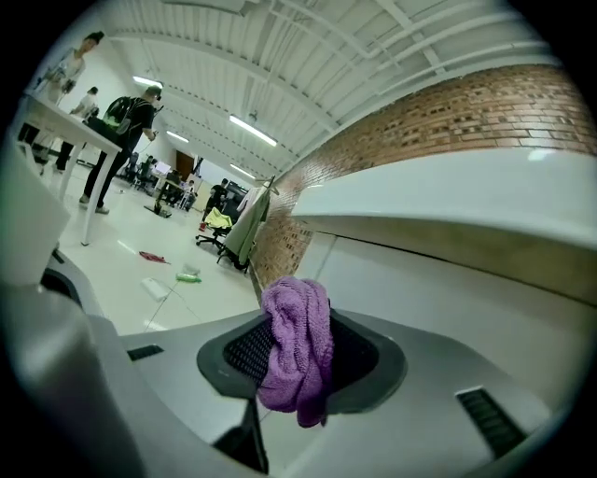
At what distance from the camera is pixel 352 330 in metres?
0.063

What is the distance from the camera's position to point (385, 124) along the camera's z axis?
900mm

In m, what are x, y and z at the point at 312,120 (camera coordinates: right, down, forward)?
(0.194, -2.137, 2.051)

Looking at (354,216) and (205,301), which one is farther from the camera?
(205,301)

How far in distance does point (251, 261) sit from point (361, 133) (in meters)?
2.405

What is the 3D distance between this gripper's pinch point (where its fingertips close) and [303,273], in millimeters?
84

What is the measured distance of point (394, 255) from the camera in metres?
0.100

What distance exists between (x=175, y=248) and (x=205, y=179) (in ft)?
13.607

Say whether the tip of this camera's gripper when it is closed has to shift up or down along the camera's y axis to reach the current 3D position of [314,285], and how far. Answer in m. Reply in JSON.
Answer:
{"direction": "up", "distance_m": 0.020}

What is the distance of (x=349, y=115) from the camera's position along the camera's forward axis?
168.3 cm

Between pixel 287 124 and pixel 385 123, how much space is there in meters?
2.196

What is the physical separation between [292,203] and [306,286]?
1877 millimetres

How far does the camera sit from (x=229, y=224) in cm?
230.2

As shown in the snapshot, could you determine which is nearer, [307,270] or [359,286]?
[359,286]

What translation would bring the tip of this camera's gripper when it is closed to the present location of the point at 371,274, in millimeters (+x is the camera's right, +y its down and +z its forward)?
(66, -25, 4)

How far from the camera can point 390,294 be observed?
0.297 feet

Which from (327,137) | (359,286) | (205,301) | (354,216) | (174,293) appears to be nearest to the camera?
(354,216)

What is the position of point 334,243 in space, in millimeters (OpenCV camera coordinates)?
(39, 2, 166)

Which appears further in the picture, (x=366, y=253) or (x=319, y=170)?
(x=319, y=170)

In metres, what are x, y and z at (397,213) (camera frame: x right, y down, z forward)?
(0.050, -0.015, 0.065)

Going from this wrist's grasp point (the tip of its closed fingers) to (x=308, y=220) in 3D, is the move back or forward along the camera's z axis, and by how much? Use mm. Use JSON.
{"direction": "forward", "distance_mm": 66}

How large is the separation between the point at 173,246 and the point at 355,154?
2332 millimetres

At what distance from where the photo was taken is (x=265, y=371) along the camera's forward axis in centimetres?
7.4

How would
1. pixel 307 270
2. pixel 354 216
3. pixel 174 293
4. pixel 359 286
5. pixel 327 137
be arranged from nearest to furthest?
pixel 354 216
pixel 359 286
pixel 307 270
pixel 174 293
pixel 327 137

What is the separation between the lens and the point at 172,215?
8.781 feet

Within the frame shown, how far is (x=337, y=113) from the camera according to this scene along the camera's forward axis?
175.8cm

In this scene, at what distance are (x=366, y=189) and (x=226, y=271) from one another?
1988 mm
